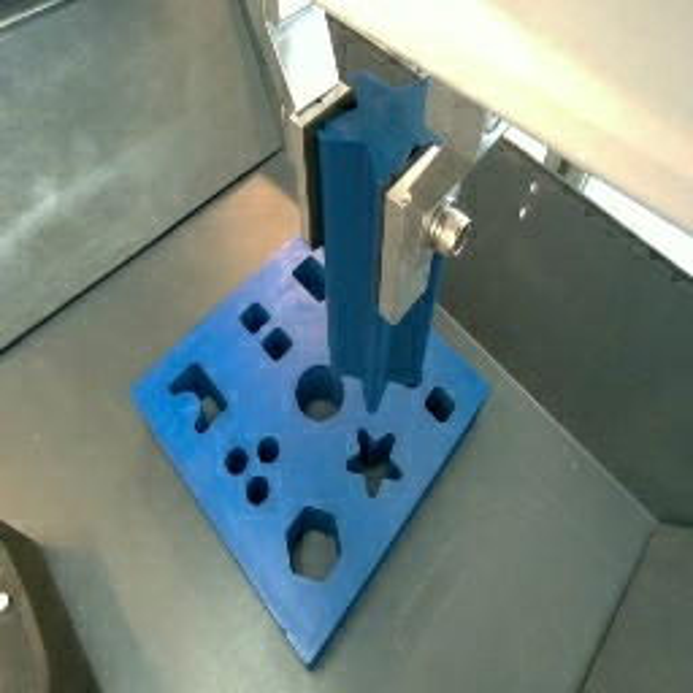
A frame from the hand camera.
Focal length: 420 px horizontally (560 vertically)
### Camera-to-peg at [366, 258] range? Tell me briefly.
Close to 13.6 centimetres.

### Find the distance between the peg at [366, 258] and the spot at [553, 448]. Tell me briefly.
Around 34.4 centimetres.

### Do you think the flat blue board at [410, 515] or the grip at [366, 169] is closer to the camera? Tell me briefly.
The grip sits closer.

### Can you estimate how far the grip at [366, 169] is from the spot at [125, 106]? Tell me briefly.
It comes to 47.1 centimetres.

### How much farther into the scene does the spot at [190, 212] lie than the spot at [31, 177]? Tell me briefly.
The gap is 9.7 centimetres.

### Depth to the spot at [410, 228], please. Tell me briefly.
10.8 centimetres from the camera.

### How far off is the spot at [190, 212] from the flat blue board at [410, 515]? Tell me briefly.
Looks like 38.8 centimetres.

